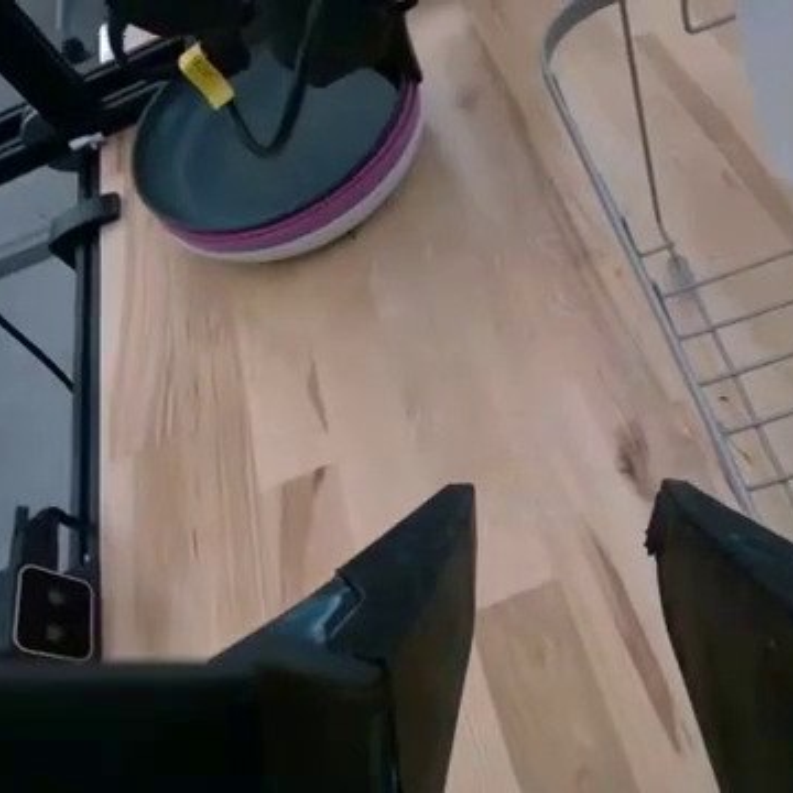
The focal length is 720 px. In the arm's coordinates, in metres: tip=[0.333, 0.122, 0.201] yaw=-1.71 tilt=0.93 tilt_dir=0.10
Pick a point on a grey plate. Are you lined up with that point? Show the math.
Grey plate: pixel (221, 190)
Where the gripper would land if it went straight down: (691, 700)
Offset right in the picture ≈ -0.257 m
Offset up in the picture ≈ 0.311 m
Picture right, in the arm's axes = (cos(yaw), sin(yaw)) = (cos(-1.71), sin(-1.71)) = (-0.139, -0.990)
Picture up, in the arm's axes = (-sin(yaw), cos(yaw)) = (0.990, -0.139)
Move = offset right × picture right + offset up × picture up = -0.257 × (-0.139, -0.990) + 0.311 × (0.990, -0.139) = (0.344, 0.211) m
New position = tip + move = (0.333, 0.122) + (0.344, 0.211) = (0.677, 0.333) m
Distance to move = √(0.344² + 0.211²) = 0.404 m
Lined up (within 0.02 m)? 0.404 ≥ 0.02, so no
